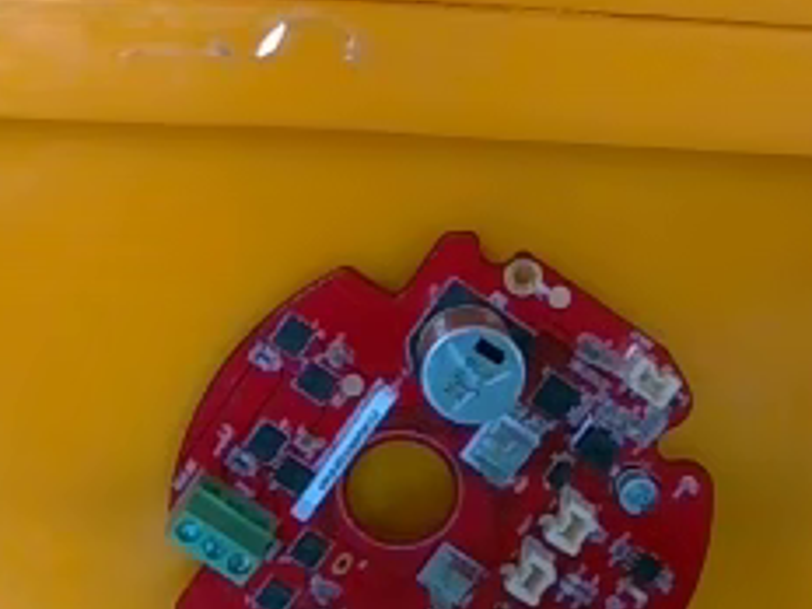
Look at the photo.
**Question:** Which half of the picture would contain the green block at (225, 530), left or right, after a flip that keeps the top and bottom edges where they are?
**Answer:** right

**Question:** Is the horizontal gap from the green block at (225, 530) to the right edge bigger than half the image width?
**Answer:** yes

